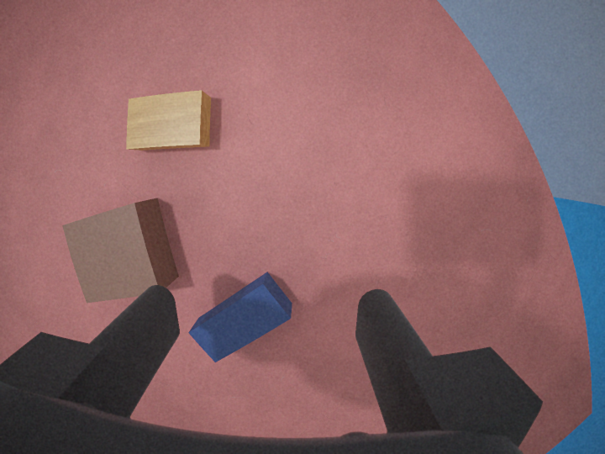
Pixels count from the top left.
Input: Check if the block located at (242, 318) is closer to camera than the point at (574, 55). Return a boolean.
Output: True
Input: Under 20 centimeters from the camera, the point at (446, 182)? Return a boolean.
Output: True
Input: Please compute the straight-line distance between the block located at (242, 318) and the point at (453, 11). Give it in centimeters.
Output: ~66.2 centimeters
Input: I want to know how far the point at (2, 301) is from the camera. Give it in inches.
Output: About 5.8 inches from the camera.
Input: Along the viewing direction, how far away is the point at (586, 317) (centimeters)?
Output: About 94.8 centimeters.
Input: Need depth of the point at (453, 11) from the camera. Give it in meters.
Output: About 0.452 meters from the camera.
